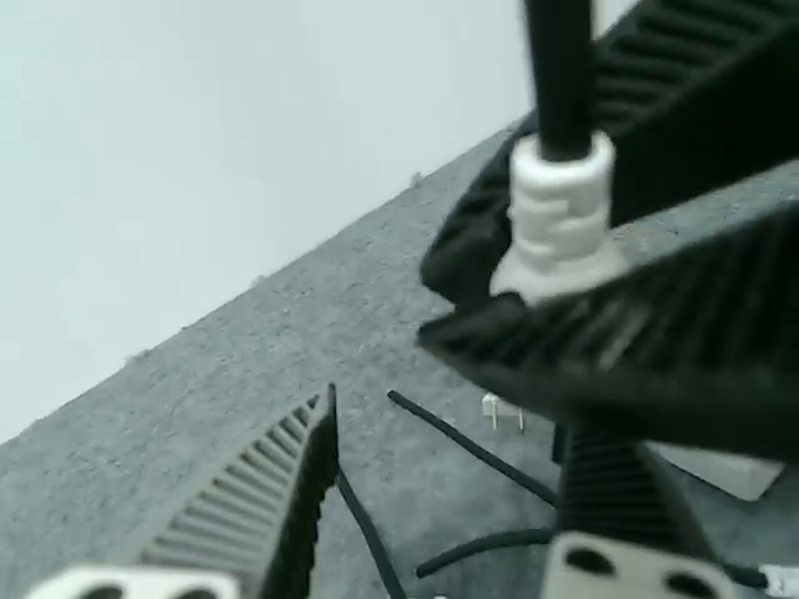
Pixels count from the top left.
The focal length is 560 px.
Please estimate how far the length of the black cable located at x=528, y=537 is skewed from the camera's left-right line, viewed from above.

Roughly 7 degrees

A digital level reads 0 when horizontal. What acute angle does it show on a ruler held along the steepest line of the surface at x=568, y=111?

Roughly 61 degrees

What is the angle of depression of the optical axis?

Roughly 32 degrees

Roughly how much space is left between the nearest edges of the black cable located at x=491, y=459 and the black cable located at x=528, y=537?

Roughly 1.1 cm

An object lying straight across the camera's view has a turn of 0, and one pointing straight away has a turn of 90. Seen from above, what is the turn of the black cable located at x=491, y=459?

Roughly 50 degrees

